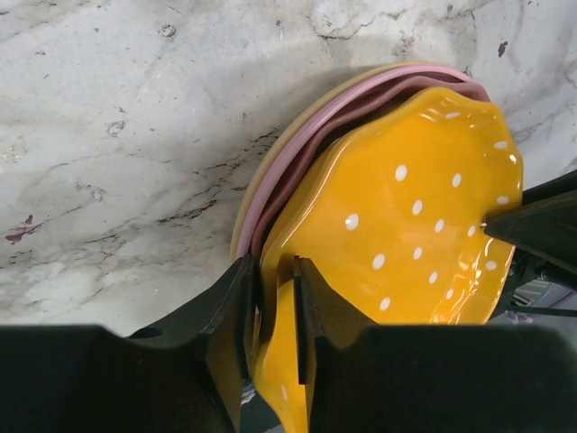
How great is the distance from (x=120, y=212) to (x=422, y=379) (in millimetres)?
162

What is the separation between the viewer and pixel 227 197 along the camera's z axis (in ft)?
0.611

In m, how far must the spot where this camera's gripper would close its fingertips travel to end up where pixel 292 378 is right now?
0.059

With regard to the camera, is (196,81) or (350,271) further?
(350,271)

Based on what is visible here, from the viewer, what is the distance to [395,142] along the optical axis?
167 mm

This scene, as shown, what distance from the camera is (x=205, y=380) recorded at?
69 mm

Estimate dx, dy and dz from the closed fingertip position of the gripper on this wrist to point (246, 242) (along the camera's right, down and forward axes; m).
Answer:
(-0.013, -0.010, 0.004)

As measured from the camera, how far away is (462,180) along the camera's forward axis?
20.7cm

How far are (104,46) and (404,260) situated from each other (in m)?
0.177

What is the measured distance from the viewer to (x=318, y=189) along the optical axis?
14.2 cm

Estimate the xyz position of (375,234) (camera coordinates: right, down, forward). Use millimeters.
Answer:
(43, 7, 183)

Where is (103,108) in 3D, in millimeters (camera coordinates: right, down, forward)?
(-76, -45, 142)

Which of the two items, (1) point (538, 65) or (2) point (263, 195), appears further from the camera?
(1) point (538, 65)

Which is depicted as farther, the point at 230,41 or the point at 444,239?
the point at 444,239

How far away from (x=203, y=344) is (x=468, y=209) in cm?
20.2

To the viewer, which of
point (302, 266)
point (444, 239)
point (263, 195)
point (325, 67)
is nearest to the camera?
point (302, 266)

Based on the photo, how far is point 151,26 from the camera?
137 mm

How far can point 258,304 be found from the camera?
147 millimetres

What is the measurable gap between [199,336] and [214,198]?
122 millimetres

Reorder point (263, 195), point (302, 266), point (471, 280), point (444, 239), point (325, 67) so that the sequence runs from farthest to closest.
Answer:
point (471, 280), point (444, 239), point (325, 67), point (263, 195), point (302, 266)

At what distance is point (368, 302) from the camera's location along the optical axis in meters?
0.198

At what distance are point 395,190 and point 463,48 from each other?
113 mm

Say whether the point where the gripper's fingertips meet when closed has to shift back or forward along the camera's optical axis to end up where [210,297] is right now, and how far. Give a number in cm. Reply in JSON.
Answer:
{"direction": "back", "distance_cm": 5.2}

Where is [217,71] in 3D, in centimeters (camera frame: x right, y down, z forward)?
(-3.3, -6.6, 15.6)

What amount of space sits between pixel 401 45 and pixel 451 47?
0.040 metres

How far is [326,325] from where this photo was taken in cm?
7.7

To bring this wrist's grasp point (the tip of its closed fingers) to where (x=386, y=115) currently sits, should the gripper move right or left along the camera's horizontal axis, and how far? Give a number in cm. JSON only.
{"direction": "right", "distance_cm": 4.8}
